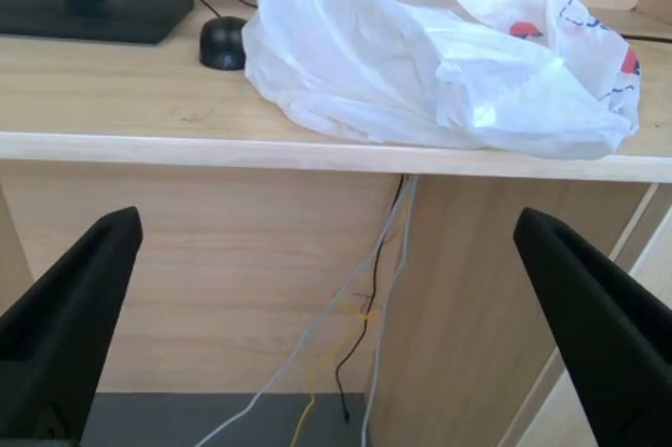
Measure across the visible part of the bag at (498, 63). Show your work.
True size ≈ 30.3 cm
Endpoints: (247, 63), (638, 63)
Apparent size = 638 - 247 = 391 px
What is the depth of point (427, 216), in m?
0.780
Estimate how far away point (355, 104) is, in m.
0.300
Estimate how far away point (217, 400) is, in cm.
116.2
